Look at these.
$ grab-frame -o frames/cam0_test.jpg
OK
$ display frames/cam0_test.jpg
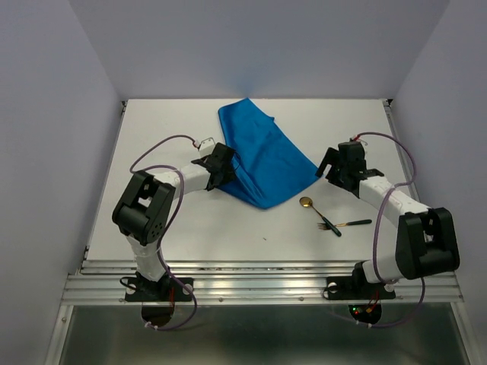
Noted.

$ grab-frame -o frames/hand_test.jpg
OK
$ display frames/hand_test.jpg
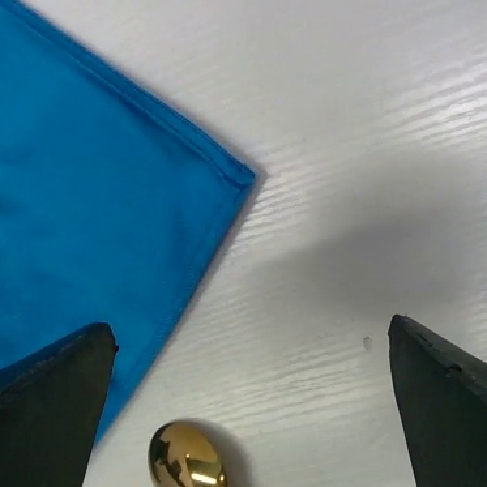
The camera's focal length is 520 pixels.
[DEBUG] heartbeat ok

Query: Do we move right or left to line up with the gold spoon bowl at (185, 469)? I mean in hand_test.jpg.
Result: left
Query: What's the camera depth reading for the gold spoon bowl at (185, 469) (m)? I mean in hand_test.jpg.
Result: 0.224
